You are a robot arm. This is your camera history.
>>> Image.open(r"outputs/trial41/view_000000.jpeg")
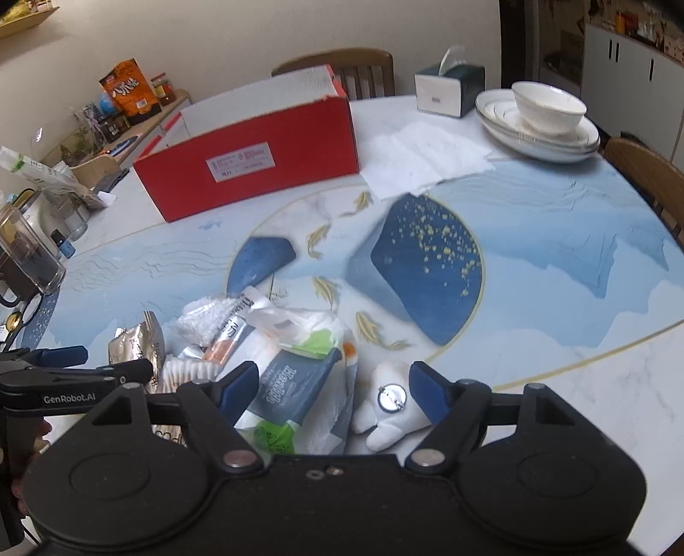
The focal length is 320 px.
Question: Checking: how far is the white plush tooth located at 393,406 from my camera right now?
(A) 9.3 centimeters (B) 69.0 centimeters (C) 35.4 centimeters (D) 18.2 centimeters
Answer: D

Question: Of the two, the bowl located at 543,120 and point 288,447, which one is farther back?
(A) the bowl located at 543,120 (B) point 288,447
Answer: A

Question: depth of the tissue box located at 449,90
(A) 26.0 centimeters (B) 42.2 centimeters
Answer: B

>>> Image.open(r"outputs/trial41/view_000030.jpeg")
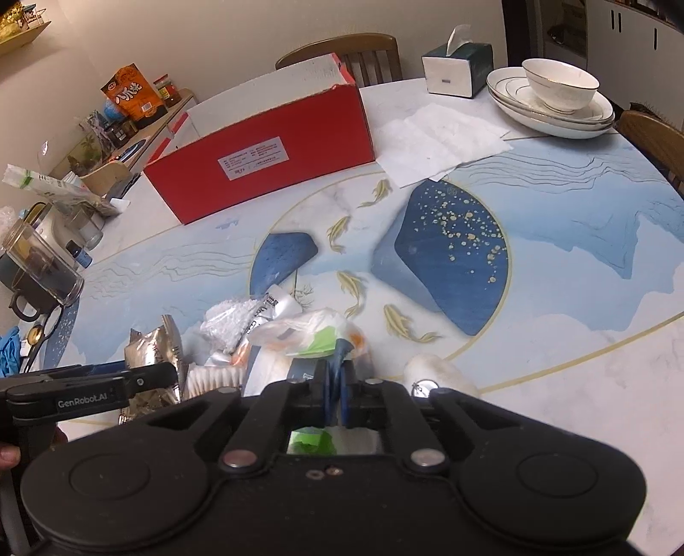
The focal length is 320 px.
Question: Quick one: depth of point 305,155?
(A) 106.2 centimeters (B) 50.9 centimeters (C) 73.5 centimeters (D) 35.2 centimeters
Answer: D

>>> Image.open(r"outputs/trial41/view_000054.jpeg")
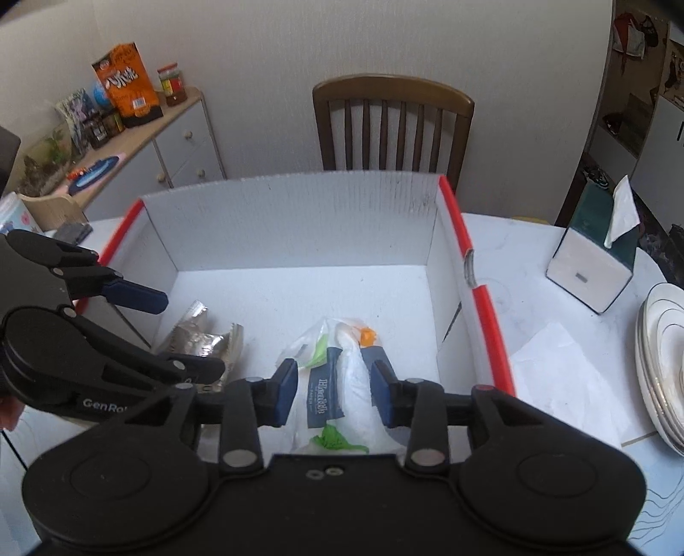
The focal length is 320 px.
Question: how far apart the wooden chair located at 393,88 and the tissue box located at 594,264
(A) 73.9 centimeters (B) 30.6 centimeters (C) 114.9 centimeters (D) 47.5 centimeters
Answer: A

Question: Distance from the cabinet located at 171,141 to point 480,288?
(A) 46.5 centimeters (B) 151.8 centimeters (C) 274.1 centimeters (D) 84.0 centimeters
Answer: D

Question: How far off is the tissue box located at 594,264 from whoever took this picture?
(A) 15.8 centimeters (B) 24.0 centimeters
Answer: B

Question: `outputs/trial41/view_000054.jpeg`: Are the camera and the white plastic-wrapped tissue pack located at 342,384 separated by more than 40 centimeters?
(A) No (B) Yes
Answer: A

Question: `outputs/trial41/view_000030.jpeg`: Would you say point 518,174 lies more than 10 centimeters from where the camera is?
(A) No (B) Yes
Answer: B

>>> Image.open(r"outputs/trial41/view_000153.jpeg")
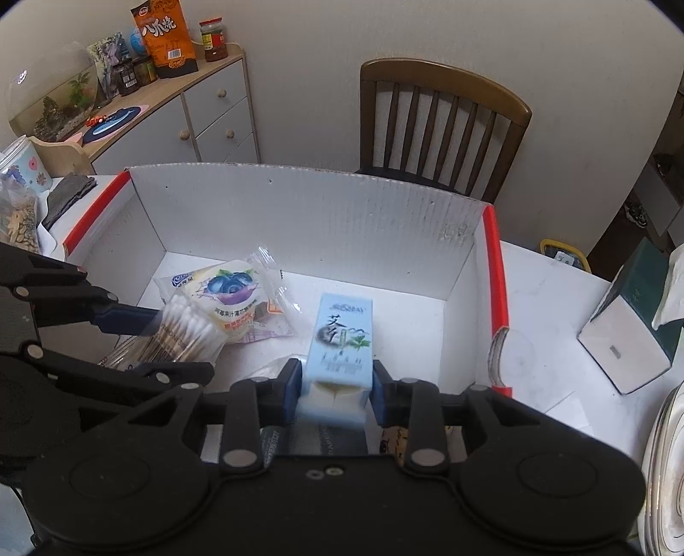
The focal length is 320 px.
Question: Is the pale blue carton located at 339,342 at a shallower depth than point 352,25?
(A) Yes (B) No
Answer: A

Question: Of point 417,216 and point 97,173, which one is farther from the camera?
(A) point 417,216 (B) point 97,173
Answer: B

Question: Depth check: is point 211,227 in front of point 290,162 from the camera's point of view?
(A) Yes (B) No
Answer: A

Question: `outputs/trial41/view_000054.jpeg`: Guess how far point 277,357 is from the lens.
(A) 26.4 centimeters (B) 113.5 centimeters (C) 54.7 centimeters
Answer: A

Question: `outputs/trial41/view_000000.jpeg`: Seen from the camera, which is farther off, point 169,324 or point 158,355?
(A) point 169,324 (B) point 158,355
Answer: A

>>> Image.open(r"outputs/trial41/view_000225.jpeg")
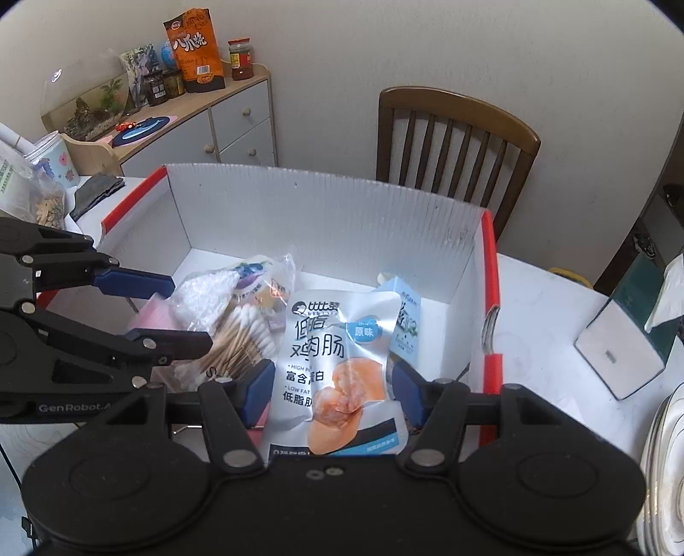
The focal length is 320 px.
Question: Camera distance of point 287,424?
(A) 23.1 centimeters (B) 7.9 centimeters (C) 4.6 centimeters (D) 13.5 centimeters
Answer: D

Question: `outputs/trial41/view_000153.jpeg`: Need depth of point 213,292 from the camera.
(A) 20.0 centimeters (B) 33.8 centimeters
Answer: A

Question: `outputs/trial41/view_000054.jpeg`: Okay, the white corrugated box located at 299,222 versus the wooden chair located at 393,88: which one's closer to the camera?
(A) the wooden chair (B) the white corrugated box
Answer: B

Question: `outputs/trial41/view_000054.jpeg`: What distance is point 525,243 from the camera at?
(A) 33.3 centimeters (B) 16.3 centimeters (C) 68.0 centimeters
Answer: A

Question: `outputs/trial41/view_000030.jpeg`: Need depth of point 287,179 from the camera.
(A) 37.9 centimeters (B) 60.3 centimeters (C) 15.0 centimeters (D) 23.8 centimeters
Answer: A

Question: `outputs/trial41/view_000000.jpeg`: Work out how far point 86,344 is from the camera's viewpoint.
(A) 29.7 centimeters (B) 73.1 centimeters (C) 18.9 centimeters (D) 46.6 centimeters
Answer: A

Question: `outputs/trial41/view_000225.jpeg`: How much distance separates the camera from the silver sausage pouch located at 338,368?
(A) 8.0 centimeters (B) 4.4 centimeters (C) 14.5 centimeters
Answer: C

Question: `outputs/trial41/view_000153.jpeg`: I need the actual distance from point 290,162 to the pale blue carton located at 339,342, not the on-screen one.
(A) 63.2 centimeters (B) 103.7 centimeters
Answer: B

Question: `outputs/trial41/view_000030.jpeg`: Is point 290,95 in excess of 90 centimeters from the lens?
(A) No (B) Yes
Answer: A

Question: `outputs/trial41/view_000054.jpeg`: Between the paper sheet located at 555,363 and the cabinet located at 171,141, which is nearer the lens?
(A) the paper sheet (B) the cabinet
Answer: A

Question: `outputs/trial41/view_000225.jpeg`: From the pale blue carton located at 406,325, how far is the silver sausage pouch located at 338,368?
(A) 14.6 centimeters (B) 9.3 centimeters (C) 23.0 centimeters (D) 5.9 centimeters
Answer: B

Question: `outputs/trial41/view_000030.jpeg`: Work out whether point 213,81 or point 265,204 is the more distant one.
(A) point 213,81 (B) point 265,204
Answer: A

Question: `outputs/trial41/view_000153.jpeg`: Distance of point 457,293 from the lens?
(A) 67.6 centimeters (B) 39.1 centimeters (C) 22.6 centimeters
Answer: C

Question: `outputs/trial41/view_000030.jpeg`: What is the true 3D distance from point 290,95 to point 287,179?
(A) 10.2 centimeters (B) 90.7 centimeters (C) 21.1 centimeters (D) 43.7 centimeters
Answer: C

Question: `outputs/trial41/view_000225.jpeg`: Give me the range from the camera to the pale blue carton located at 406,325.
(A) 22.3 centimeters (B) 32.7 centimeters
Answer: A

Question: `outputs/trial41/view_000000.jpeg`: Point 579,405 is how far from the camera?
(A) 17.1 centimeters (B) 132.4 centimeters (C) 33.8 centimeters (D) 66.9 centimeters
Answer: A

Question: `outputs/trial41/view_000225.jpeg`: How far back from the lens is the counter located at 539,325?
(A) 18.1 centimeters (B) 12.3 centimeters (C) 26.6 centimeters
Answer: C

